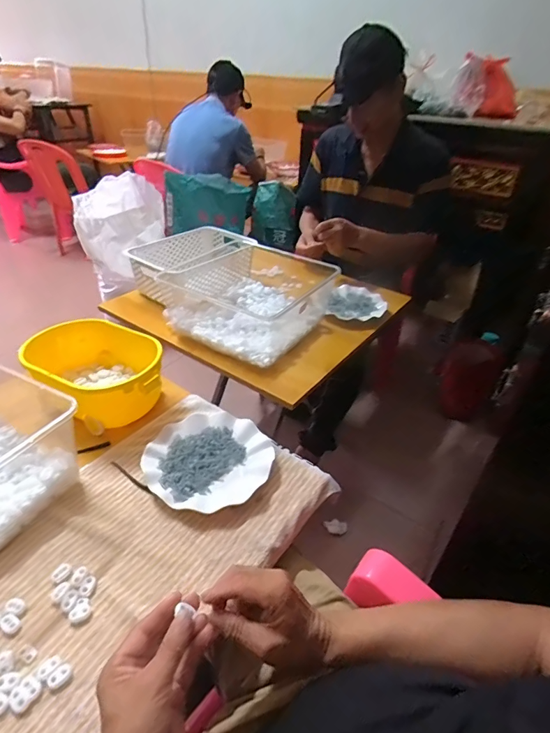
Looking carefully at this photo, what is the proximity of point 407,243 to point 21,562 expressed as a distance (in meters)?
1.17

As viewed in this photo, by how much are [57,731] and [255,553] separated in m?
0.24

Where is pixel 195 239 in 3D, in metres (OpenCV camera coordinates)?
(-0.232, -0.373, 1.191)

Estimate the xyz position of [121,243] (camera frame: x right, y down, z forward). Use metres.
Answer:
(-0.580, -0.464, 1.539)

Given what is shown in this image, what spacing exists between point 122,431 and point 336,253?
90.6 centimetres

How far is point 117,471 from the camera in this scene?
0.60m

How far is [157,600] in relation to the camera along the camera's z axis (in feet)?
1.50

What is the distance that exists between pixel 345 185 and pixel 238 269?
1.697 feet

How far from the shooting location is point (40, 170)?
2237 millimetres

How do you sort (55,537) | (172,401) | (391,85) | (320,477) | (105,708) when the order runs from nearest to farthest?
(105,708)
(55,537)
(320,477)
(172,401)
(391,85)

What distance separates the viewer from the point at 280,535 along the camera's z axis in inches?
20.75

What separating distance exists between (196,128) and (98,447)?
170.5 centimetres

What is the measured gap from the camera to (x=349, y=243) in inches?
48.49

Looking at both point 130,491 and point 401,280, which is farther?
point 401,280

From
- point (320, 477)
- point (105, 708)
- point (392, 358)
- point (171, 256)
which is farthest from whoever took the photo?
point (392, 358)

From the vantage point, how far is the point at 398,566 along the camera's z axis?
1.673 feet

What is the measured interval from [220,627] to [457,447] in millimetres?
1209

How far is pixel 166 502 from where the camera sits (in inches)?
21.27

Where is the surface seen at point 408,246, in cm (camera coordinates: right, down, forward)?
(40.1, -36.1, 121.8)

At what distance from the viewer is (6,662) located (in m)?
0.41

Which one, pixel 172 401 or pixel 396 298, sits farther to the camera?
pixel 396 298

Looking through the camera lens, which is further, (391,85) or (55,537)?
(391,85)

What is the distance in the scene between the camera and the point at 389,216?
127.2cm
